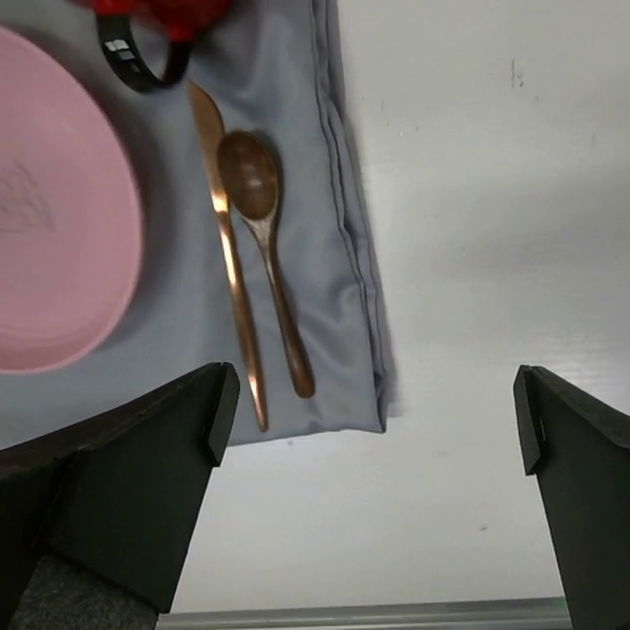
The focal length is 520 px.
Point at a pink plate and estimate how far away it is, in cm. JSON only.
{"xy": [50, 197], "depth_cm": 30.6}
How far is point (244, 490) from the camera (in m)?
0.35
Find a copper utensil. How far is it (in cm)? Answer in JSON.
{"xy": [208, 117], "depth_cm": 28.4}
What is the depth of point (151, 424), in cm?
10.5
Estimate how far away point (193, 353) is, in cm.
32.7
